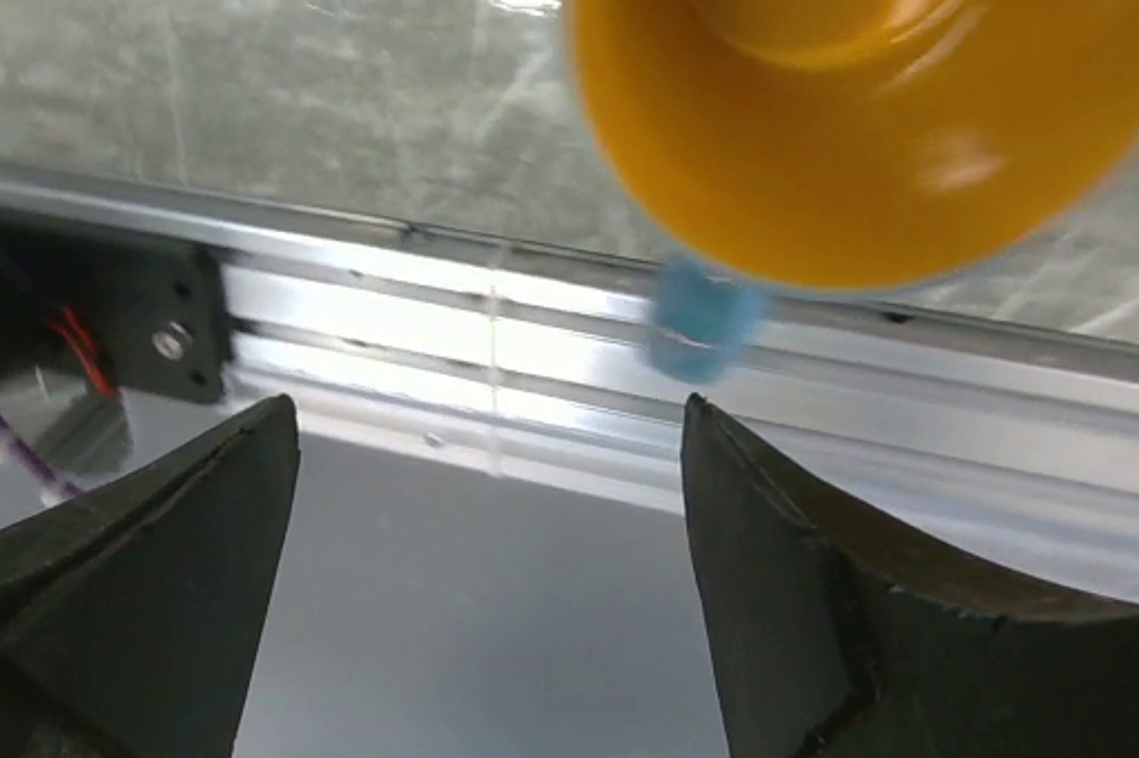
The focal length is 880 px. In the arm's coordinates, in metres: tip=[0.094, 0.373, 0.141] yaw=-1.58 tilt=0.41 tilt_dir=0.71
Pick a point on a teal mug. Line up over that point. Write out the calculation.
Teal mug: at (868, 7)
Going straight down, the gripper lands at: (627, 149)
Error right in the image: about 0.057 m
Error up in the image: about 0.045 m
Image right, in the arm's axes = (cos(yaw), sin(yaw)) = (cos(-1.58), sin(-1.58)) = (-0.009, -1.000)
Image up, in the arm's axes = (-sin(yaw), cos(yaw)) = (1.000, -0.009)
Move = error right * image right + error up * image up = 0.057 * (-0.009, -1.000) + 0.045 * (1.000, -0.009) = (0.044, -0.057) m
Target = tip + move = (0.094, 0.373) + (0.044, -0.057) = (0.138, 0.316) m
Length of the move = sqrt(0.044^2 + (-0.057)^2) = 0.072 m
Lined up before the move (within 0.02 m)? 0.072 >= 0.02, so no
